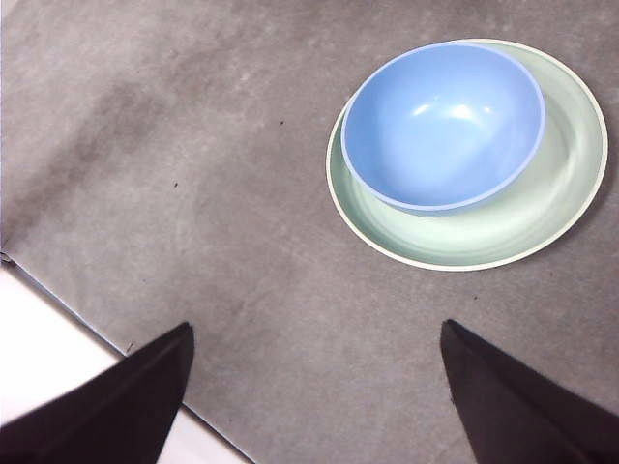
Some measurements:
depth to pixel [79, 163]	19 in
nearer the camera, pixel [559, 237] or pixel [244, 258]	Pixel [559, 237]
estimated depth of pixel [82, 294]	16 in
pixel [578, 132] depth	13 in
